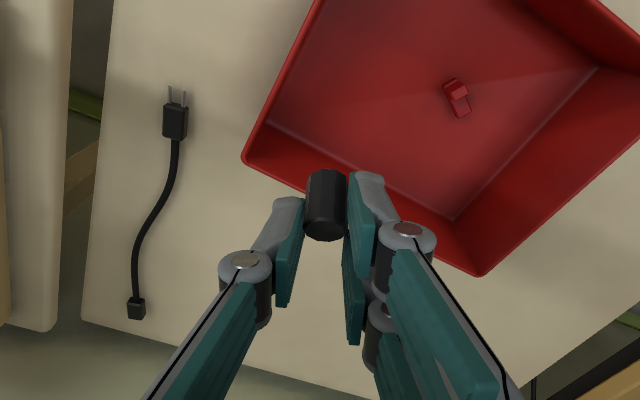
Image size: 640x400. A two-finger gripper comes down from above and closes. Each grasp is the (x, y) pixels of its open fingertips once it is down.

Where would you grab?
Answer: [[417, 105], [491, 76]]

